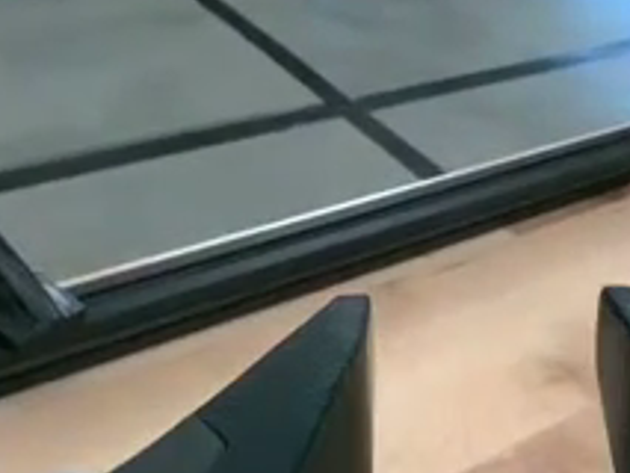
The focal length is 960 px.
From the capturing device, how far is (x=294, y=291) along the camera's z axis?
362 mm

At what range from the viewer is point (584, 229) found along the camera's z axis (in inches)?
16.64

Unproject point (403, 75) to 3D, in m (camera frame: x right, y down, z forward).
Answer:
(0.245, -0.439, 2.569)

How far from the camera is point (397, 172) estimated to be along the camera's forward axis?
213.8cm

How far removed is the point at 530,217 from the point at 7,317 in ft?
0.751

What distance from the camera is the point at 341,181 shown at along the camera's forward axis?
6.809ft

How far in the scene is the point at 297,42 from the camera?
2.653m

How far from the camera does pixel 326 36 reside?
2719mm

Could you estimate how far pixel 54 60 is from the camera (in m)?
2.395

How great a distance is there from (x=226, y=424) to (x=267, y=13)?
9.269 ft

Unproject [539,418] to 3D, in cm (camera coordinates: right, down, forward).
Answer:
(7.6, 6.1, 32.3)

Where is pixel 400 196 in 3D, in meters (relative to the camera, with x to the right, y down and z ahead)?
(0.037, -0.017, 0.406)

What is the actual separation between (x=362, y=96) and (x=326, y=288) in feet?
6.918

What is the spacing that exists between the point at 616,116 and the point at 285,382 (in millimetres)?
2600

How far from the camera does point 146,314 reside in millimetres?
330

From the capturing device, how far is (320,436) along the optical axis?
73 millimetres
